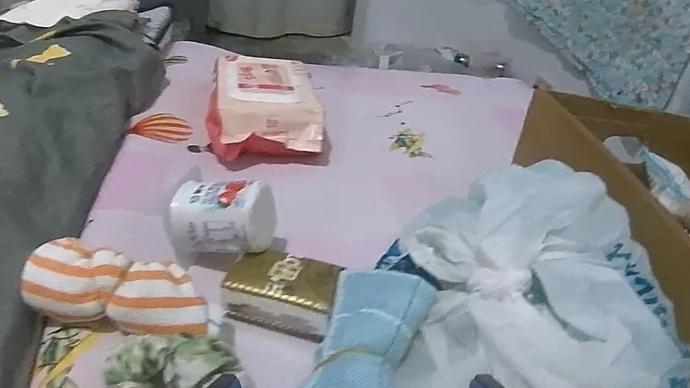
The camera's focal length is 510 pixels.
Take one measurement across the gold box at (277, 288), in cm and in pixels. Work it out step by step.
Actual size ≈ 5.5 cm
Endpoints: (266, 329), (288, 253)
Size in the image = √((288 - 266)² + (329 - 253)²) = 79 px
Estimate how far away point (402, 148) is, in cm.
55.0
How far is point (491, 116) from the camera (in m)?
0.66
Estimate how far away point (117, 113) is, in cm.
44.8
